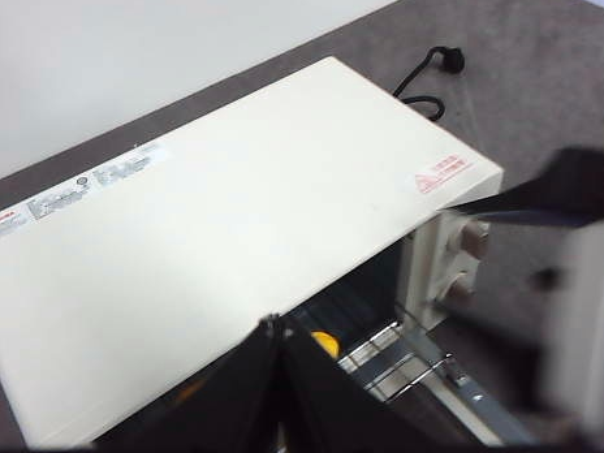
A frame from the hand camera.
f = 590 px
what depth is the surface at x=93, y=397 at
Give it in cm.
33.2 centimetres
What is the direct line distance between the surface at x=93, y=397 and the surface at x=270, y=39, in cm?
69.8 centimetres
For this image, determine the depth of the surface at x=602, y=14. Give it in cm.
93.7 centimetres
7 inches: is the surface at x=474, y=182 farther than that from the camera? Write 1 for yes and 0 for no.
1
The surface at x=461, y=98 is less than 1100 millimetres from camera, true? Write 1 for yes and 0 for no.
1
